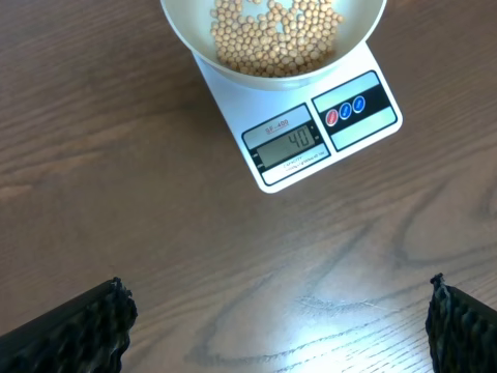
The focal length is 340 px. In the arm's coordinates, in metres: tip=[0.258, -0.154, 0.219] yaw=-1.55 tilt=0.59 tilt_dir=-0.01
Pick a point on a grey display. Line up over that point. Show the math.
Grey display: at (284, 144)
Where the gripper would land: (277, 253)
Offset right in the picture ≈ 0.005 m
Offset up in the picture ≈ 0.100 m
Picture right, in the arm's axes = (cos(yaw), sin(yaw)) = (cos(-1.55), sin(-1.55)) = (0.021, -1.000)
Picture up, in the arm's axes = (-sin(yaw), cos(yaw)) = (1.000, 0.021)
Move = offset right × picture right + offset up × picture up = 0.005 × (0.021, -1.000) + 0.100 × (1.000, 0.021) = (0.100, -0.003) m
Target = tip + move = (0.258, -0.154) + (0.100, -0.003) = (0.358, -0.157) m
Length of the move = √(0.100² + (-0.003)²) = 0.100 m
Lined up before moving (within 0.02 m)? 0.100 ≥ 0.02, so no
